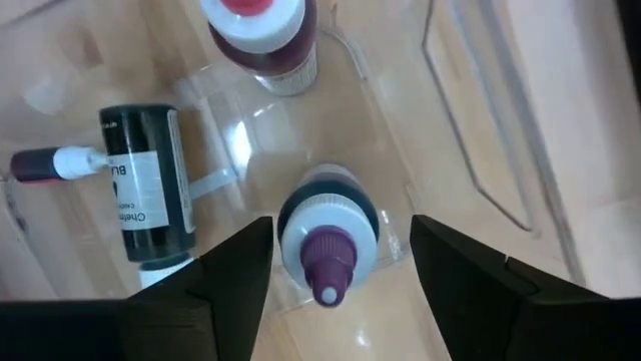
Operator: Guess how far the black bottle at x=150, y=196 is from the lens. Answer in centimetres.
Robot: 15.7
Operator: If you measured from the camera, would the point at x=554, y=244 or the red-capped bottle at x=262, y=36 be closer?
Robot: red-capped bottle at x=262, y=36
Operator: Report the depth value at the point at x=422, y=163. Answer in centimetres.
Robot: 18.8
Operator: is the point at x=141, y=101 nearer to camera compared to the point at x=337, y=272
Robot: no
